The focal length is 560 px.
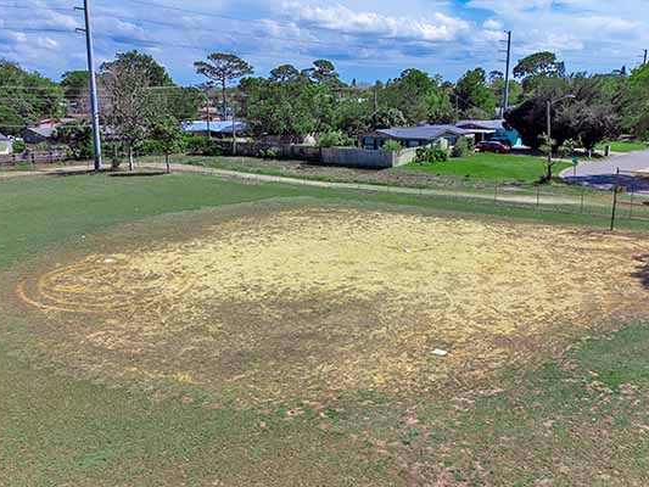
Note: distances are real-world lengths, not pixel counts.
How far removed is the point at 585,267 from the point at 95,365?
17.8 metres

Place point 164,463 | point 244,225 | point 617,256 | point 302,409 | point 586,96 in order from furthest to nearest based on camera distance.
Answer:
point 586,96, point 244,225, point 617,256, point 302,409, point 164,463

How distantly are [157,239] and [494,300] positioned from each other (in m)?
16.0

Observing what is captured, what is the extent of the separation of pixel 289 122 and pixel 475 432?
6224 cm

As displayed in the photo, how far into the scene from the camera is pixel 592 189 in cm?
4227

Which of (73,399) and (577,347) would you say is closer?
(73,399)

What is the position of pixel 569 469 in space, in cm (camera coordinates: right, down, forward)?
(413, 381, 946)

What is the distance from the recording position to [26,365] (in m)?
13.7

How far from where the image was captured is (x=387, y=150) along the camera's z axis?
54501mm

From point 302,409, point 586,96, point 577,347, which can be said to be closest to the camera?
point 302,409

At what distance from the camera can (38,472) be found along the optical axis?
9478 millimetres

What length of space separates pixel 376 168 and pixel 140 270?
34.9m

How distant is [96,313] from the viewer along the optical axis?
56.7ft

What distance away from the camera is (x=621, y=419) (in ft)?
36.2

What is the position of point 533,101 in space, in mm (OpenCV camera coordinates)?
(24158, -16362, 64677)

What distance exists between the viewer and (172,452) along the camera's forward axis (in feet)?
33.2

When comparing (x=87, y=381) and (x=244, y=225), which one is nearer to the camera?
(x=87, y=381)

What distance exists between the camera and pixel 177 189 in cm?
4193

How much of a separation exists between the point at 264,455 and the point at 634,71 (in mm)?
61677

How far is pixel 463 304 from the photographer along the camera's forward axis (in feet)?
58.4

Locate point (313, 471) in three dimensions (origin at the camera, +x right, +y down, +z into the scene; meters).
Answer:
(-0.18, 3.87, 9.56)

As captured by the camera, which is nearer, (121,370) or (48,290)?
(121,370)

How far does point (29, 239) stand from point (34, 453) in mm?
19088
